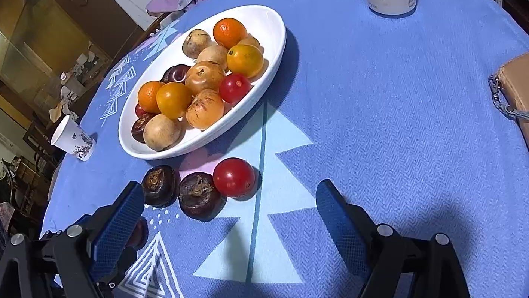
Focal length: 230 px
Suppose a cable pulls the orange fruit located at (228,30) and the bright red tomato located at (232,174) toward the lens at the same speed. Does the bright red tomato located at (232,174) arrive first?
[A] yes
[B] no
A
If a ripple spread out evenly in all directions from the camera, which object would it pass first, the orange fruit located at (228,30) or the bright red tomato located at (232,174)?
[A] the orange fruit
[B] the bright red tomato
B
